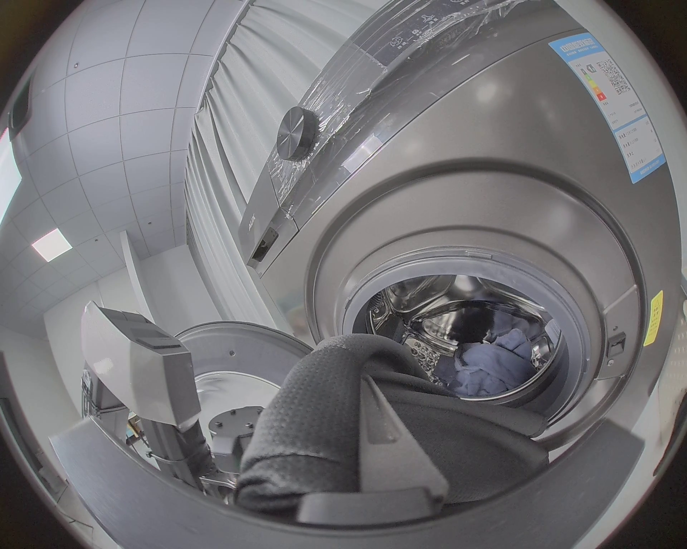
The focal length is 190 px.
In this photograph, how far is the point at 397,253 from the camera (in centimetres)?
18.2

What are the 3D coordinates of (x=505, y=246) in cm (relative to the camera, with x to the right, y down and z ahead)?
(12.5, -2.2, 11.7)

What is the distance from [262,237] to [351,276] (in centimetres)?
16.8

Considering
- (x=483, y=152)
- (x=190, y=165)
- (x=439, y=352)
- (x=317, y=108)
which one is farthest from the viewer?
(x=190, y=165)

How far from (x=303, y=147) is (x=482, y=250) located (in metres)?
0.193

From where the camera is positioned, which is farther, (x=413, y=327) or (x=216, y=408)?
(x=413, y=327)

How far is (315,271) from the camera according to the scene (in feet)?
0.888

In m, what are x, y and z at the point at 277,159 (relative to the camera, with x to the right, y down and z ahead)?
(-0.092, -0.158, 0.222)

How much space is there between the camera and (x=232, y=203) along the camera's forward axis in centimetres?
126.9

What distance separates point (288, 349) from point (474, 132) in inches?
14.28

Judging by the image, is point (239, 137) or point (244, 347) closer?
point (244, 347)

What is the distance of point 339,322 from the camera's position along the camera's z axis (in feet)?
0.929

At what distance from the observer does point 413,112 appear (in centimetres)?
10.8

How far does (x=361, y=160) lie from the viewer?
150 mm

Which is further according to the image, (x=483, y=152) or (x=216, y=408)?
(x=216, y=408)

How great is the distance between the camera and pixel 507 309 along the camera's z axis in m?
0.380

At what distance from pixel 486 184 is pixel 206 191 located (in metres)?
2.048

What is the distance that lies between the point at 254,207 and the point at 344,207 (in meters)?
0.197

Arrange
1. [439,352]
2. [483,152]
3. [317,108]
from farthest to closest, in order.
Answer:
[439,352] > [317,108] > [483,152]

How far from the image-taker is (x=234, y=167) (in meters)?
1.125

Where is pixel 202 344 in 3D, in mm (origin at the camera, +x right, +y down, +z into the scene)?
(-252, 125, 268)

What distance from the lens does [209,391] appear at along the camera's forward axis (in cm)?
24.3

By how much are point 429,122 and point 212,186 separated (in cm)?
176.0
